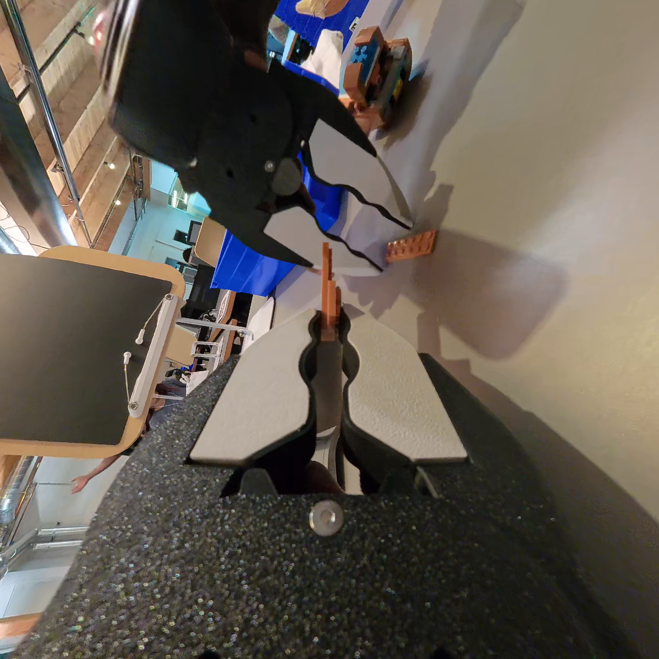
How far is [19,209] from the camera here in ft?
9.91

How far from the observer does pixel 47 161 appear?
150.02 inches

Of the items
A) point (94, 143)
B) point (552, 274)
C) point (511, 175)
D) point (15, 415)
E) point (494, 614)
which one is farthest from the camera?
point (94, 143)

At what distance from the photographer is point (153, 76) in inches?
3.34

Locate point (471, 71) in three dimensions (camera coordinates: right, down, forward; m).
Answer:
(0.099, -0.180, 0.193)

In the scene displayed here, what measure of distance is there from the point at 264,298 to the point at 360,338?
496 millimetres

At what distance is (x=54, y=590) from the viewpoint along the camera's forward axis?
15.507ft

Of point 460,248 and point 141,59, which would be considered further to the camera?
point 460,248

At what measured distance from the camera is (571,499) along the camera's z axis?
9.4 cm

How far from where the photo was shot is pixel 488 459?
0.06 meters

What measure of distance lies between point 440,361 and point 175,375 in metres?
2.35

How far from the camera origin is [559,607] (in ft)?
0.13

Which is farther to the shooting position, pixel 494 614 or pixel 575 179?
pixel 575 179

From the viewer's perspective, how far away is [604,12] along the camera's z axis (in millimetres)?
125

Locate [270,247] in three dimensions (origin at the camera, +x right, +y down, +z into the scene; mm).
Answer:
(-39, -55, 185)

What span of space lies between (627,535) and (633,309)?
0.07 metres

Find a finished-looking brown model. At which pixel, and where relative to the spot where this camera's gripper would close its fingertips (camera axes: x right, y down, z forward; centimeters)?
(381,71), offset (4.9, -23.0, 11.2)

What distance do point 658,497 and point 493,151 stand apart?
0.17 metres
